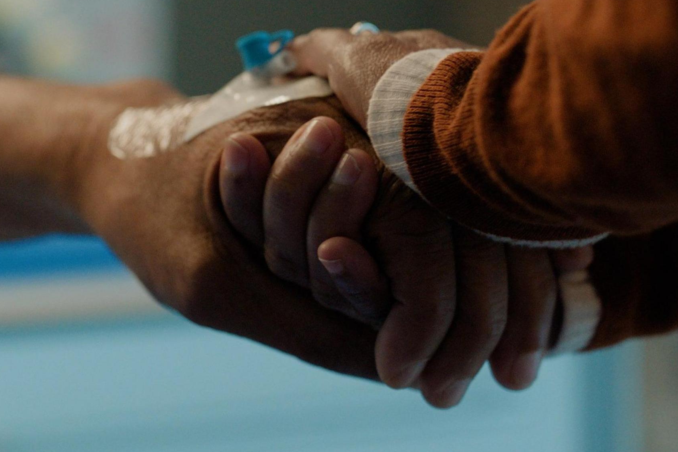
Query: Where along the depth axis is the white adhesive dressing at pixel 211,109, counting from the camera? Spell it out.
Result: seventy-three centimetres
